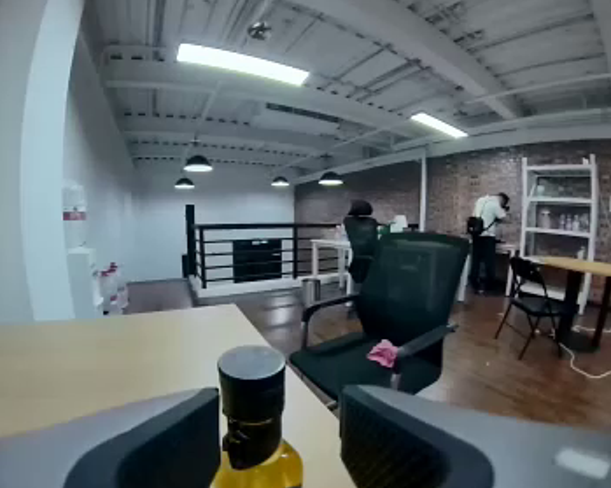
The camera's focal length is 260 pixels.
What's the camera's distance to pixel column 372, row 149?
Looks like 567.7 cm.
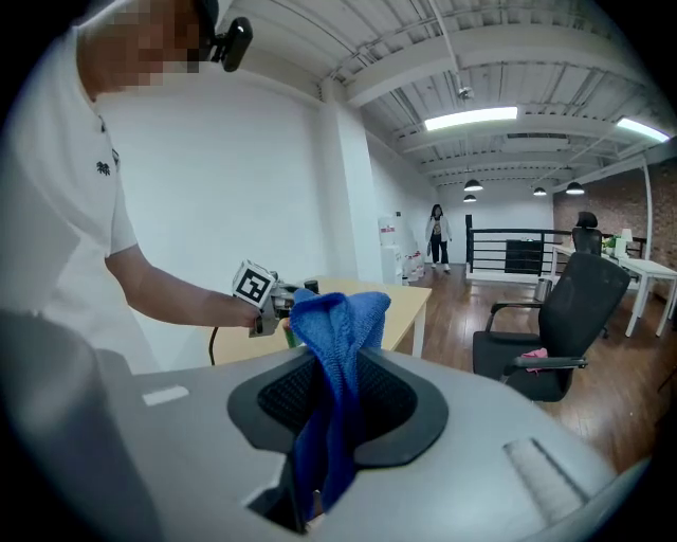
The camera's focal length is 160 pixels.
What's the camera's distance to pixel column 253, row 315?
Looks like 29.6 cm.
